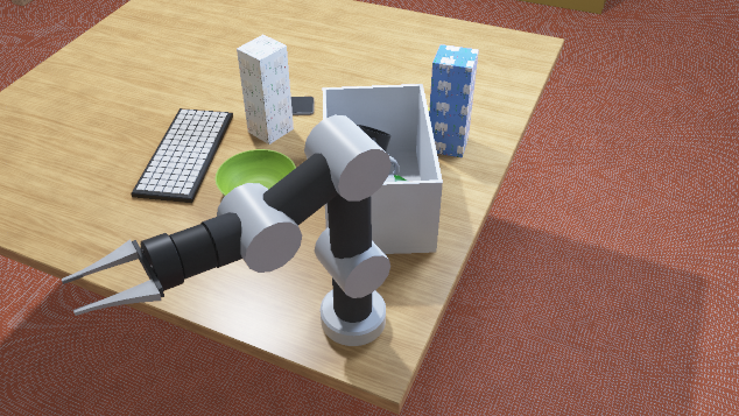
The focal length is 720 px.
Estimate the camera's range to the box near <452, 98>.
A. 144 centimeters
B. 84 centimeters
A.
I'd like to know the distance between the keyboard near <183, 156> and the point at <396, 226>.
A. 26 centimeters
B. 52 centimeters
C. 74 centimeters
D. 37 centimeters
B.
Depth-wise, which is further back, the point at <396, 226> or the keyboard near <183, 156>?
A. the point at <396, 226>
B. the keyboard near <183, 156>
B.
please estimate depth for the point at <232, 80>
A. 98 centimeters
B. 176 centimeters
B.
